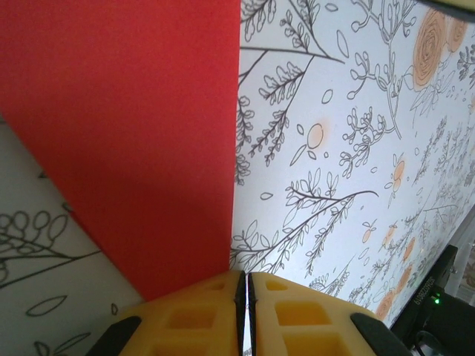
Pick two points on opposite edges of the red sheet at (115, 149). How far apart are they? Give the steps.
True span ≈ 4.2 cm
Edge pixels: (30, 149), (233, 149)
Span in the image = 233 - 30 = 203 px
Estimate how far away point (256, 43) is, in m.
0.071
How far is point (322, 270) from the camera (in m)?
0.136
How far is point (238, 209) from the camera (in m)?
0.085
